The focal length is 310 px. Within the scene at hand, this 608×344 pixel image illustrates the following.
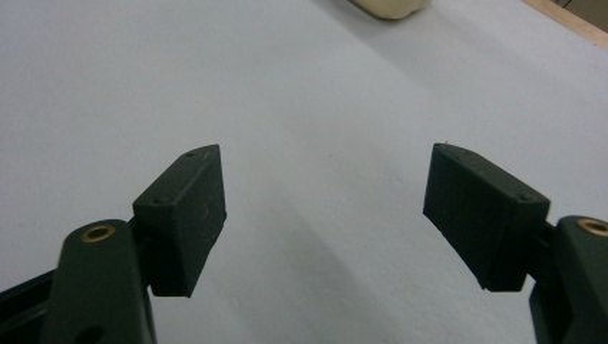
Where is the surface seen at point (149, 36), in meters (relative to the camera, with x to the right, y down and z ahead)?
(-0.099, -0.087, 0.199)

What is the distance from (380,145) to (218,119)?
0.310ft

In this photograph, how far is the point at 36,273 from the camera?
0.392 ft

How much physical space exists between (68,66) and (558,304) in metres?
0.233

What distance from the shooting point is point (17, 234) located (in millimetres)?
126

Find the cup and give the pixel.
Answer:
(390, 6)

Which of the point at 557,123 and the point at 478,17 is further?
the point at 478,17

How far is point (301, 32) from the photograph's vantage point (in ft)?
0.751

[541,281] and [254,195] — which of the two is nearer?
[541,281]

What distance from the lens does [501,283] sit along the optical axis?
7.9 cm

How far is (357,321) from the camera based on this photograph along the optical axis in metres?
0.130

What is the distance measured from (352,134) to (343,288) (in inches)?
3.51

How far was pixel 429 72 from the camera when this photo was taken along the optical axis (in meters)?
0.231

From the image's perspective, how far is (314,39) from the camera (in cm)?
22.7

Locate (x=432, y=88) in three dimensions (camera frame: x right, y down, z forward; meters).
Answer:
(0.092, -0.060, 0.221)

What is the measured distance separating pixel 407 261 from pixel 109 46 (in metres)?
0.209

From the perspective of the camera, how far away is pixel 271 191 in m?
0.156

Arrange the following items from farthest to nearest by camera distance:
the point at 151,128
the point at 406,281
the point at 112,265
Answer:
the point at 151,128 > the point at 406,281 > the point at 112,265
